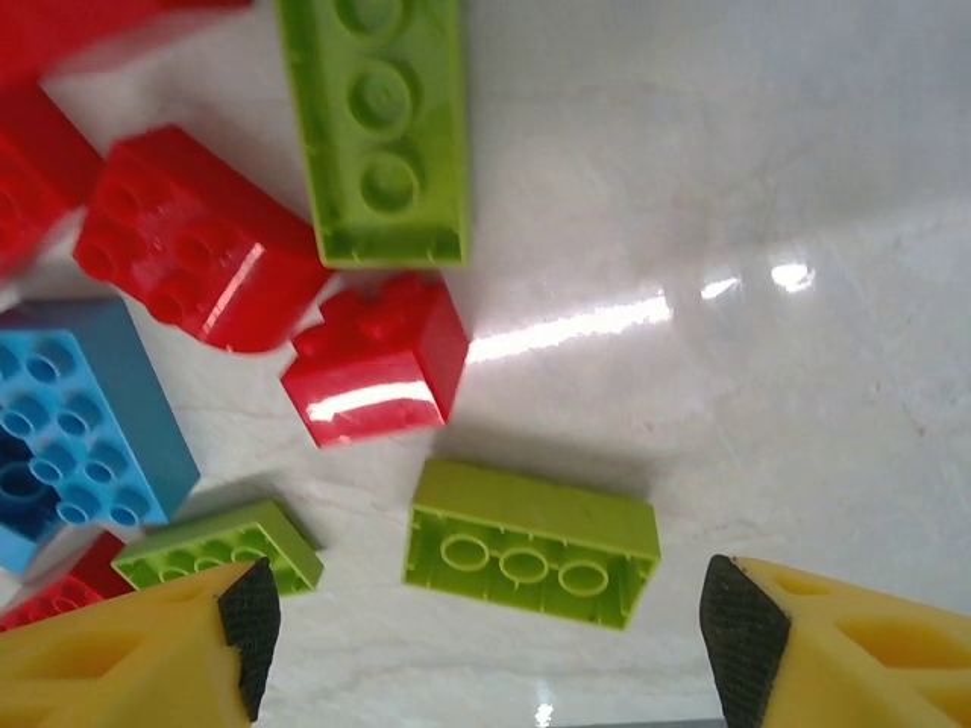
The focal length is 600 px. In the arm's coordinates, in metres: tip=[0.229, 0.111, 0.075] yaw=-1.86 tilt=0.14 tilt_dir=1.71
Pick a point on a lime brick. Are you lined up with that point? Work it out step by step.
Lime brick: pixel (531, 542)
Going straight down, the gripper lands at: (518, 373)
Offset right in the image ≈ 0.006 m
Offset up in the image ≈ -0.042 m
Image right, in the arm's axes = (cos(yaw), sin(yaw)) = (cos(-1.86), sin(-1.86)) = (-0.285, -0.958)
Image up, in the arm's axes = (-sin(yaw), cos(yaw)) = (0.958, -0.285)
Move = offset right · image right + offset up · image up = 0.006 · (-0.285, -0.958) + (-0.042) · (0.958, -0.285) = (-0.042, 0.006) m
Target = tip + move = (0.229, 0.111) + (-0.042, 0.006) = (0.187, 0.117) m
Length of the move = √((-0.042)² + 0.006²) = 0.042 m
Lined up (within 0.02 m)? 0.042 ≥ 0.02, so no
